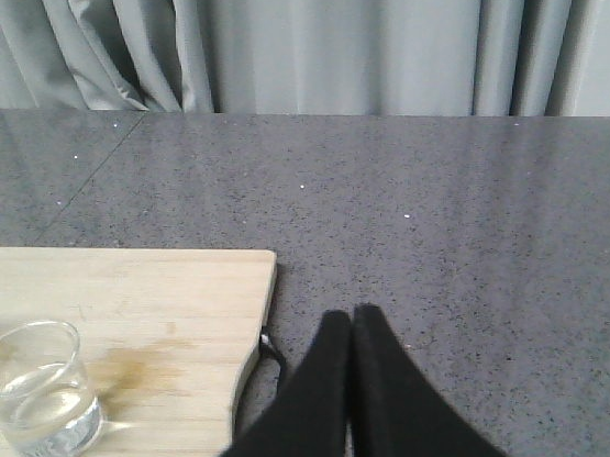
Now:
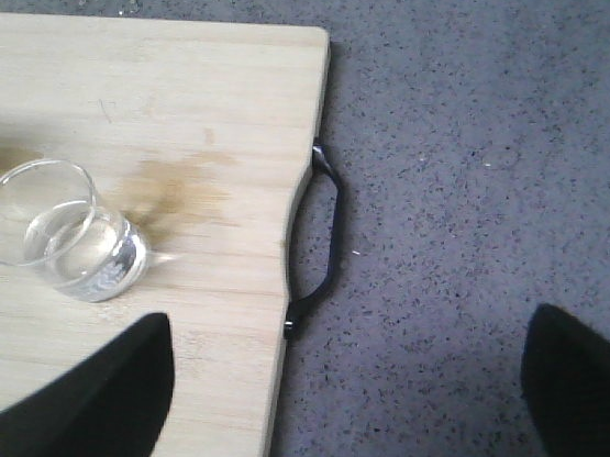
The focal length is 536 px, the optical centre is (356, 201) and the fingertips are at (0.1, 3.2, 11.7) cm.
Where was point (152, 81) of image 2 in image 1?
[126, 290]
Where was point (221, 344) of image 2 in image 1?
out of view
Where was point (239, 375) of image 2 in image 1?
out of view
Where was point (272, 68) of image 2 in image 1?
[229, 277]
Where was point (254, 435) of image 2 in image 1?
out of view
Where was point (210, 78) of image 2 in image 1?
[176, 286]
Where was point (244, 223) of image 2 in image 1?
[196, 393]
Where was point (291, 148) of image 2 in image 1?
[242, 333]
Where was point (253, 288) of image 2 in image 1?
[200, 447]
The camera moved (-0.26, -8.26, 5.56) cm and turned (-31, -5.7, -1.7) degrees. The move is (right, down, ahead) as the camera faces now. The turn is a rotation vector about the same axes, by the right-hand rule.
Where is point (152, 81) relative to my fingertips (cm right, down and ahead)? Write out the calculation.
Same point in image 1: (126, 290)
Lens distortion: small
Corrected for the turn = (126, 290) rotated by (31, 5.7, 1.7) degrees = (177, -15)
Shift in y = -15 − 81 = -96 px
Pixels from centre = -15 − 201 = -216 px
Depth = (focal length × move down − pixels from centre × move ahead) / shift = (536 × (-8.26) − (-216) × 5.56) / (-96) = (-4427.36 − (-1200.96)) / (-96) = -3226.4 / (-96) = 33.6 cm
Right of the camera ≈ -12.7 cm
Down from the camera ≈ -7.4 cm
From the fingertips = (right, down, depth) − fingertips = (-12.7, -7.4, 33.6) − (0.1, 3.2, 11.7) = (-12.8, -10.6, 21.9) cm
Is that point where the fingertips would close? no
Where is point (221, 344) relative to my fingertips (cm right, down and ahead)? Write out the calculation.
Same point in image 1: out of view, so can't triangulate
Depth ≈ 25.2 cm
Right of the camera = (x − centre x) × depth / focal length = (221 − 356) × 25.2 / 536 = -6.3 cm
Down from the camera = (y − centre y) × depth / focal length = (344 − 201) × 25.2 / 536 = 6.7 cm
From the fingertips = (right, down, depth) − fingertips = (-6.3, 6.7, 25.2) − (0.1, 3.2, 11.7) = (-6.4, 3.5, 13.5) cm
Is that point where the fingertips would close? no
